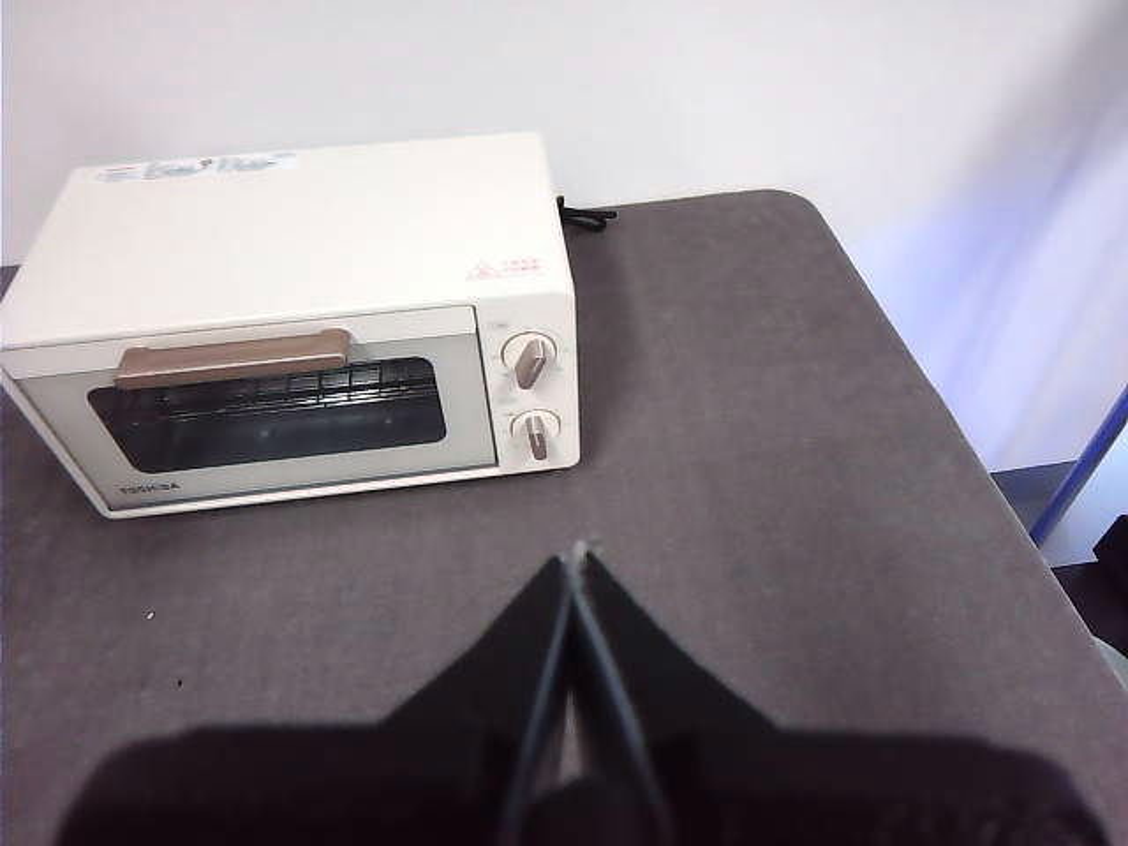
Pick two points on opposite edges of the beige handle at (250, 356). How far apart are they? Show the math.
True size ≈ 13.2 cm
Edge pixels: (119, 369), (347, 348)
Size in pixels = sqrt((347 - 119)^2 + (369 - 348)^2) = 229 px
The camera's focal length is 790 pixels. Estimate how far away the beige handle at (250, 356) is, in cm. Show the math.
Depth = focal length * true size / size in pixels = 790 * 13.2 / 229 = 45.5 cm
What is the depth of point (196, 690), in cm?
53.1
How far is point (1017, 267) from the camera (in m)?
1.126
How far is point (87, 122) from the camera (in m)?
0.762
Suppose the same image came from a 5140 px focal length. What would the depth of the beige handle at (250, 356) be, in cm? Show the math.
Depth = focal length * true size / size in pixels = 5140 * 13.2 / 229 = 296.3 cm
